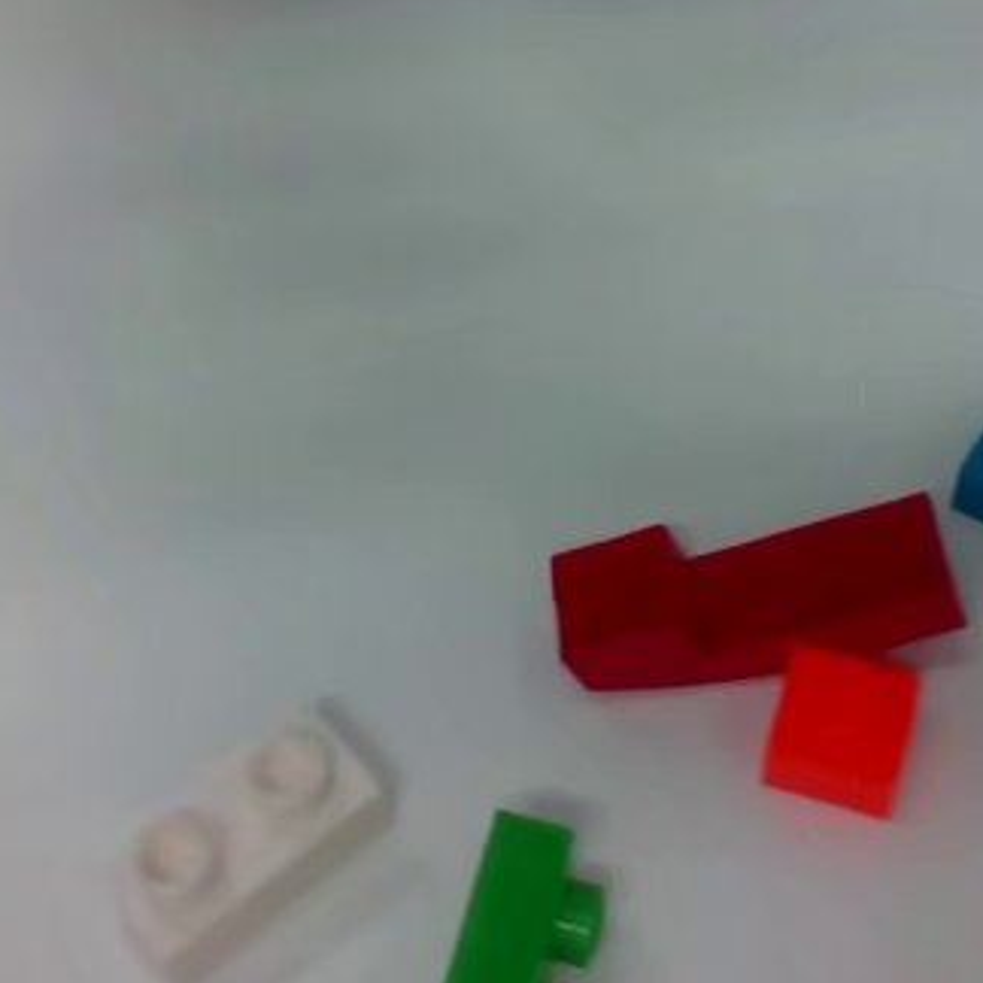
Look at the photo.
1. In comparison with the white block located at 253,835, is the dark red block located at 747,593 positioned left or right in the photo?
A) right B) left
A) right
2. In the wrist camera image, does the small red block located at 847,726 need to be moved right or left to be at the white block located at 253,835?
A) left B) right
A) left
3. I'm curious, is the small red block located at 847,726 wider than 0.039 metres?
A) No B) Yes
A) No
4. Tell me whether the white block located at 253,835 needs to go down or up in the image to reach the dark red block located at 747,593.
A) up B) down
A) up
